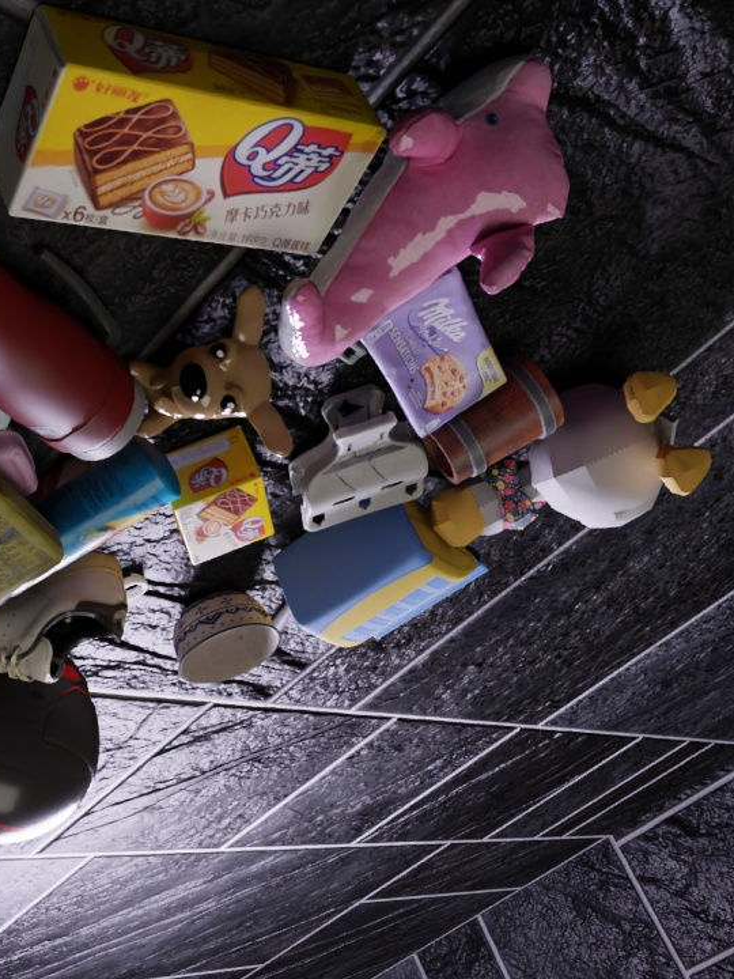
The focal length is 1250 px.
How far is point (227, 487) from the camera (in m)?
1.091
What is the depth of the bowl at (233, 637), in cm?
133.5
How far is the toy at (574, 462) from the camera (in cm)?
123.9
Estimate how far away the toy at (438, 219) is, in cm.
85.3
